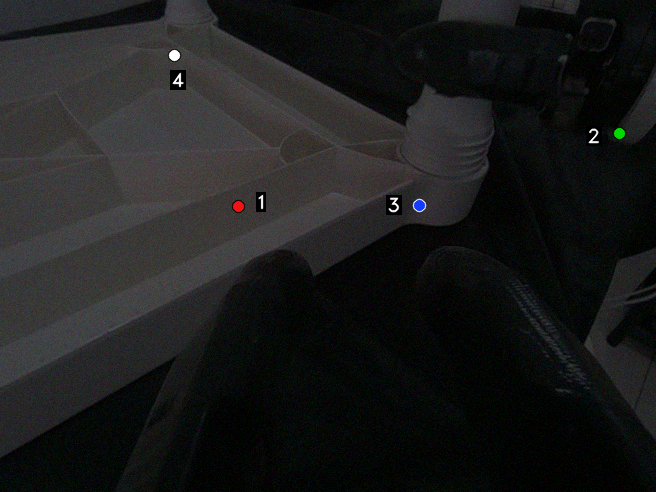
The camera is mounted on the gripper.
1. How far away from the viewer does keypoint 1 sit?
approximately 7.6 inches
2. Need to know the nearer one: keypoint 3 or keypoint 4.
keypoint 3
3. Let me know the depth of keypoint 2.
approximately 6.6 inches
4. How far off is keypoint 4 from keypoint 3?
approximately 8.6 inches
